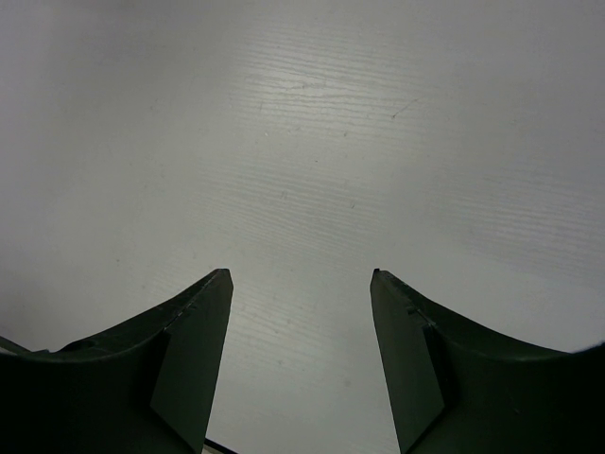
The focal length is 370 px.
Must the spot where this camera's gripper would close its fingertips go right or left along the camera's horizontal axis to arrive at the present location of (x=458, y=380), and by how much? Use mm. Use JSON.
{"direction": "right", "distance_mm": 28}

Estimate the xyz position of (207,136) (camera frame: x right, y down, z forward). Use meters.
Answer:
(-0.075, -0.072, 0.303)

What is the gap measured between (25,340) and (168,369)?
39.2cm

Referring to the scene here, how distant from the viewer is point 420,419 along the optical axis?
0.086 metres

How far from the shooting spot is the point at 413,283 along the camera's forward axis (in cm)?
25.7

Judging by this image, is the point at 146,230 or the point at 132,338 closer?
the point at 132,338

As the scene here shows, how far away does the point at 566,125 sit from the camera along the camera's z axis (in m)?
0.226

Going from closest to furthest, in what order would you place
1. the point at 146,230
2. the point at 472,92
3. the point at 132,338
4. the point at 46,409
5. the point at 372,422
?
the point at 46,409
the point at 132,338
the point at 472,92
the point at 372,422
the point at 146,230

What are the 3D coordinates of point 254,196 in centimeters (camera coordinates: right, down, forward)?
(-3.5, -2.3, 29.2)

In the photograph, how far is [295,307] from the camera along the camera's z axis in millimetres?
284

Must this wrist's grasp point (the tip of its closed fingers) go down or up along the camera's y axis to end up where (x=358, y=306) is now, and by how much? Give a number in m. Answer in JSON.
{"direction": "down", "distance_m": 0.038}

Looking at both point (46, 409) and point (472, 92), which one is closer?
point (46, 409)

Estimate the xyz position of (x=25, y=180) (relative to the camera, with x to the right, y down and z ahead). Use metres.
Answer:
(-0.274, -0.045, 0.368)

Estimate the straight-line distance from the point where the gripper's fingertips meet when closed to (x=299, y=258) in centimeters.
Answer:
13.3

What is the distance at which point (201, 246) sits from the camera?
0.308 m

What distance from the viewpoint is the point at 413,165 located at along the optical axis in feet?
0.836

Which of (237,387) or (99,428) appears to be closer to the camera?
(99,428)

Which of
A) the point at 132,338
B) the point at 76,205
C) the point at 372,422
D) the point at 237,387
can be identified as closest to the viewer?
the point at 132,338

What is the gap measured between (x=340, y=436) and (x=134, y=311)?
0.203 m

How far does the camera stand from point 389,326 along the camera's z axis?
0.115 meters

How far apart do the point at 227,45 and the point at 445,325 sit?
0.929 ft

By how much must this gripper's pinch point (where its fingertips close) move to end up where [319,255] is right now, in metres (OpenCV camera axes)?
(0.015, 0.002, 0.128)

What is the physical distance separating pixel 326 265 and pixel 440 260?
0.079m

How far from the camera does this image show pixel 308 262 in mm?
280

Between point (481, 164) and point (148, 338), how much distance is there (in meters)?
0.231

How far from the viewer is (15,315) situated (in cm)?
37.8

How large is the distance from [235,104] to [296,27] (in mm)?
73
